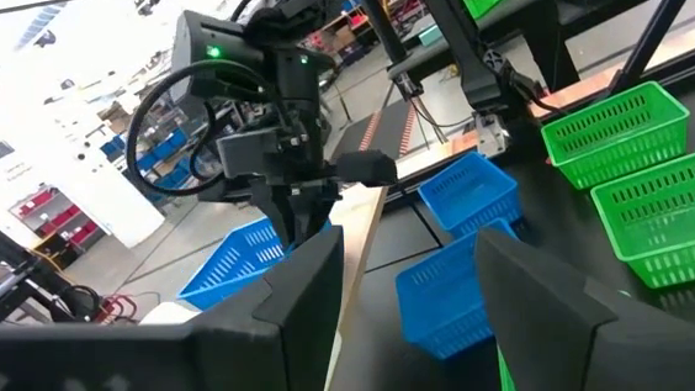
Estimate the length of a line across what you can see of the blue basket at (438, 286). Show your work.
True size ≈ 12.7 cm
Edges: (435, 252), (451, 356)
Size in the image = √((451 − 435)² + (356 − 252)²) = 105 px
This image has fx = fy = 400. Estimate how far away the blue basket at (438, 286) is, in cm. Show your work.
Distance from the camera = focal length × true size / size in the image = 400 × 12.7 / 105 = 48.4 cm
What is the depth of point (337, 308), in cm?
9.4
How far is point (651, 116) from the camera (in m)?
0.552
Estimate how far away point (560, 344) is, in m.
0.067
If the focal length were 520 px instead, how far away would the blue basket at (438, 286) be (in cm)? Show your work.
Distance from the camera = focal length × true size / size in the image = 520 × 12.7 / 105 = 62.9 cm
